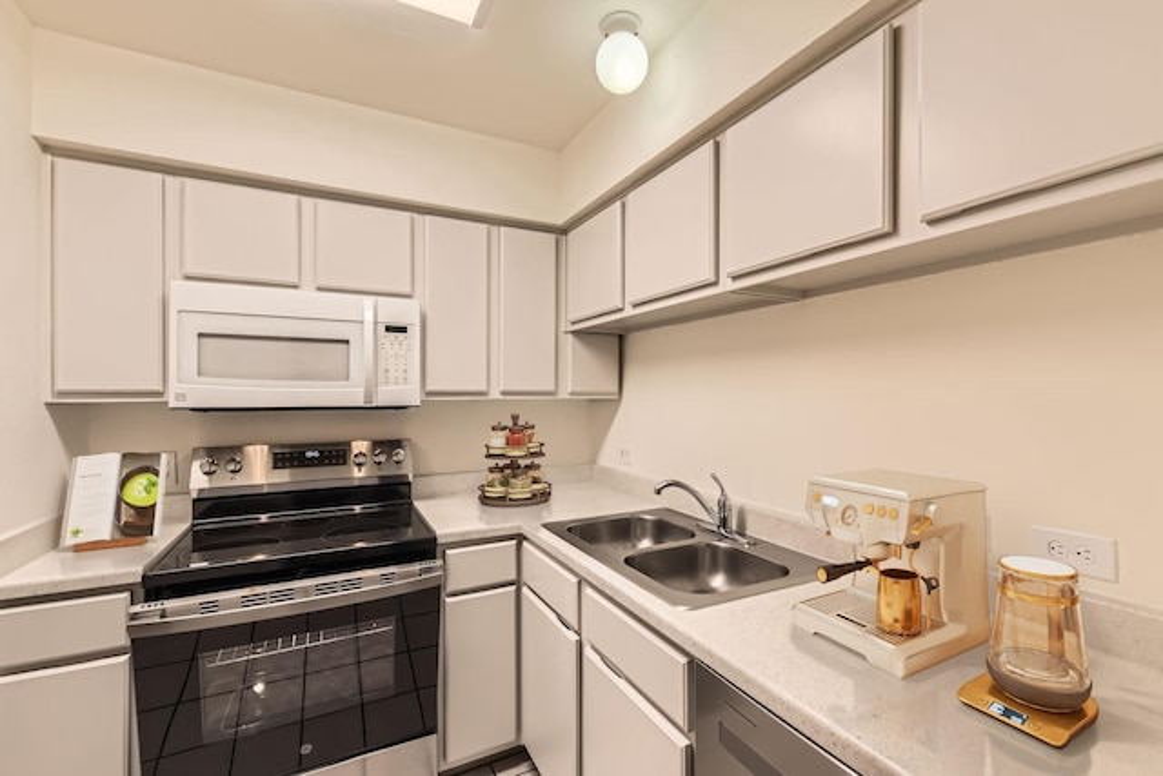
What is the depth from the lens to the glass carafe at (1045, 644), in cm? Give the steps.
Opposite edges: (1040, 557), (1040, 710)
Real span across the view ≈ 23.0 cm
Span in the image = 710 - 557 = 153 px
Focal length ≈ 510 px
Depth = focal length × real span / span in the image = 510 × 23.0 / 153 = 76.7 cm
